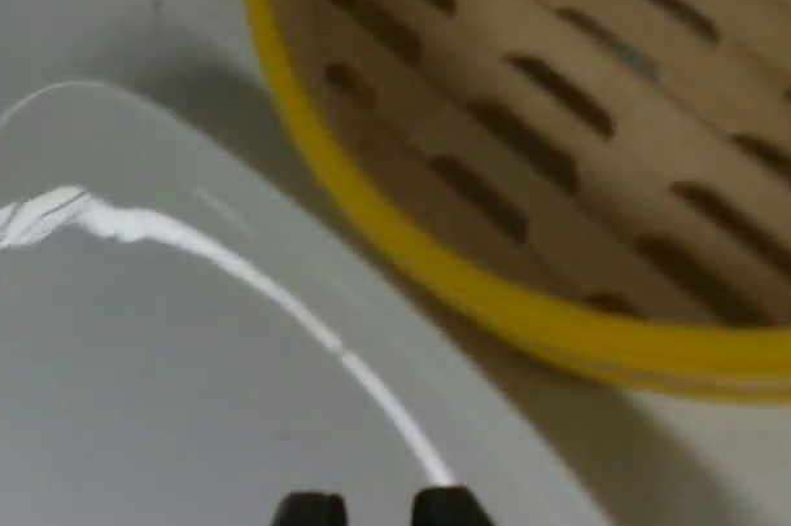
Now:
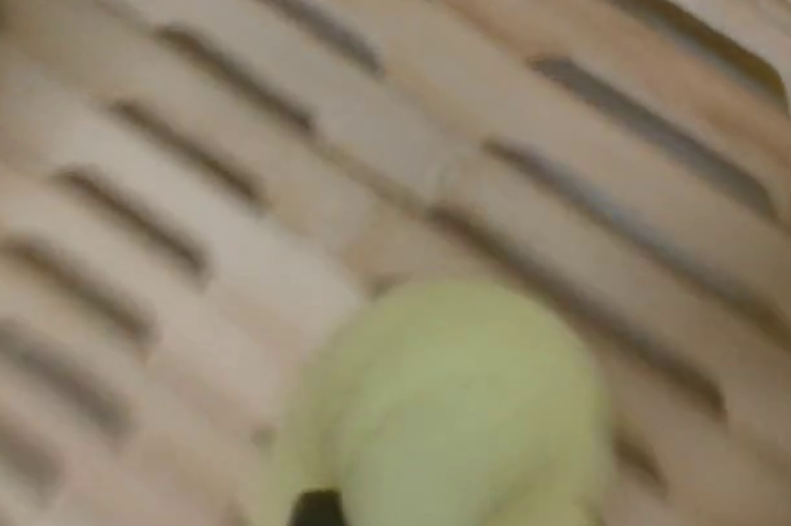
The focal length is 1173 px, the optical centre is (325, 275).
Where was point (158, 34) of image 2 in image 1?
out of view
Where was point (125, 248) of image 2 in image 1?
out of view
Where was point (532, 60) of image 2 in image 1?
out of view
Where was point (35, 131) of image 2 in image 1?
out of view
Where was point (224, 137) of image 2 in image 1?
out of view
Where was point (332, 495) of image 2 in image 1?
on the gripper
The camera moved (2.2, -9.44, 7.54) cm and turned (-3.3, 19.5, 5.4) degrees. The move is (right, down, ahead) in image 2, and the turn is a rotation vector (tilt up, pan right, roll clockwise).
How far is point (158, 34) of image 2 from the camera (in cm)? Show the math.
Match in image 1: out of view, so can't triangulate
Estimated depth ≈ 19.1 cm
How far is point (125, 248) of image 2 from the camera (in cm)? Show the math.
Match in image 1: out of view, so can't triangulate
Estimated depth ≈ 18.9 cm
